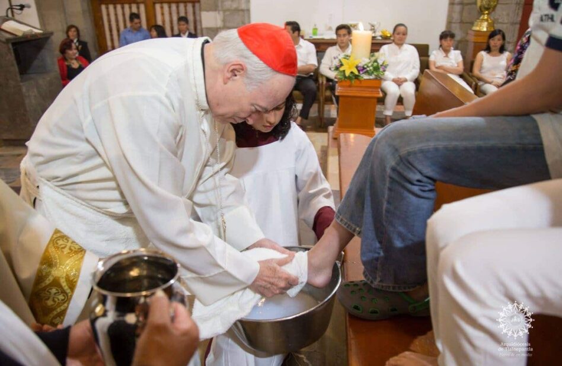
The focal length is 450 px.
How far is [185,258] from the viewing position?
1439 millimetres

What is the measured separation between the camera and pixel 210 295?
1.51 m

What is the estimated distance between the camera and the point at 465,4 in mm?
7504

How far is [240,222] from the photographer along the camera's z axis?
72.3 inches

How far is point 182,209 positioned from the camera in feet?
4.59

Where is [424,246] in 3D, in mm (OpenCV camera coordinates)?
(371, 164, 1173)

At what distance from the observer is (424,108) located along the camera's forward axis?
296cm

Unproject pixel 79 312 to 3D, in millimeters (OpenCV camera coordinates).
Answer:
(-612, 395, 1378)

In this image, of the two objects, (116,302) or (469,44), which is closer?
(116,302)

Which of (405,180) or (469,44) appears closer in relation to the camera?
(405,180)

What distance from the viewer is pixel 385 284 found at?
4.22ft

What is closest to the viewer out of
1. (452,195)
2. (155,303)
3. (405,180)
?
(155,303)

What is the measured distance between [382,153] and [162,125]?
662 millimetres

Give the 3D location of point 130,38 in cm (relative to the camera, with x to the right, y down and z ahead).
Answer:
(-275, -263, 826)

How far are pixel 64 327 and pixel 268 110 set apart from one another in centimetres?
87

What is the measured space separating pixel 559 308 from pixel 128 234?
134 centimetres

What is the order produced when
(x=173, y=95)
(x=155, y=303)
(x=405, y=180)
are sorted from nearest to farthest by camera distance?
(x=155, y=303), (x=405, y=180), (x=173, y=95)

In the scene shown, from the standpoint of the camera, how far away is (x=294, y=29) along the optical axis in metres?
6.59

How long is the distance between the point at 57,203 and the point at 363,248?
40.4 inches

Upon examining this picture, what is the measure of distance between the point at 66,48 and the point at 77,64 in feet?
0.88

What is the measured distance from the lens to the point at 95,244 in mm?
1589

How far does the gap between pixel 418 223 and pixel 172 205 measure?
28.2 inches

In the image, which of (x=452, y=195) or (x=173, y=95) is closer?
(x=173, y=95)
